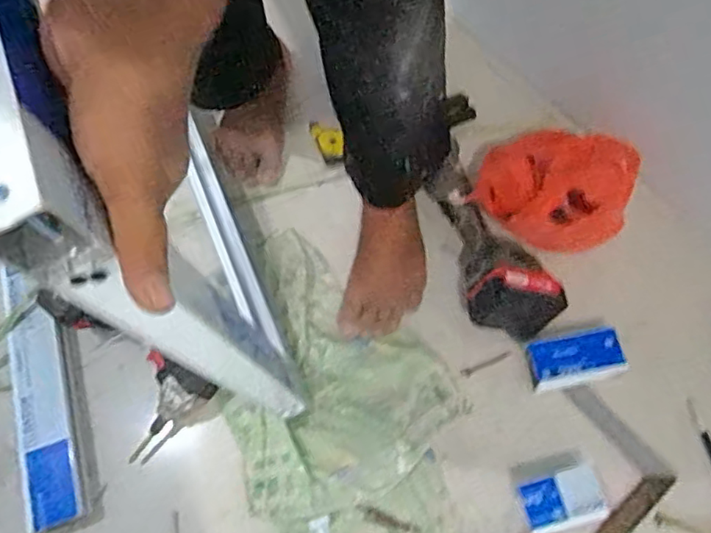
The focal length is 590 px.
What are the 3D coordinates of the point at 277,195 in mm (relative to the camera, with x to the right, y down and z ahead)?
(-115, -108, 908)

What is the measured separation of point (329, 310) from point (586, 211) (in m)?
0.37

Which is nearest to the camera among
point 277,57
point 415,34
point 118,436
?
point 415,34

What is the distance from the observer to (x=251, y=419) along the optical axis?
769mm

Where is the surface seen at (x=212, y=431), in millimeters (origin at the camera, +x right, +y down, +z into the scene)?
(-180, 210, 780)

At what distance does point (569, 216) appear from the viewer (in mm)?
770

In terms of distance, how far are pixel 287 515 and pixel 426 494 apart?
0.17m

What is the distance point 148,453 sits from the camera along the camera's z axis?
78.4 cm

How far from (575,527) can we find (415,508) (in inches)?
7.39

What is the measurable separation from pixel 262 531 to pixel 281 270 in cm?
33.2

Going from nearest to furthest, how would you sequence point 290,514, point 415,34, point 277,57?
point 415,34
point 290,514
point 277,57

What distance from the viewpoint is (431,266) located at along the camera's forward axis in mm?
848

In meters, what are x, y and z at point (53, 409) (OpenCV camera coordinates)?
(-0.376, 0.179, 0.786)

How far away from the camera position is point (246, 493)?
0.74 m

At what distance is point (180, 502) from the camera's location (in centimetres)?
76.1

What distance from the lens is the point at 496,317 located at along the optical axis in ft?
2.32

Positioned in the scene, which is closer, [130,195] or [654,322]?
[130,195]

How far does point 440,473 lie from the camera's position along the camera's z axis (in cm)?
72.8

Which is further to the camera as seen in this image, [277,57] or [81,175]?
[277,57]

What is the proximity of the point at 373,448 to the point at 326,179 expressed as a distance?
1.318ft

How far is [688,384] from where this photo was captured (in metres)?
0.73

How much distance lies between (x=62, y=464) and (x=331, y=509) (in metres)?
0.33

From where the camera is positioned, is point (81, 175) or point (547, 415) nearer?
point (81, 175)
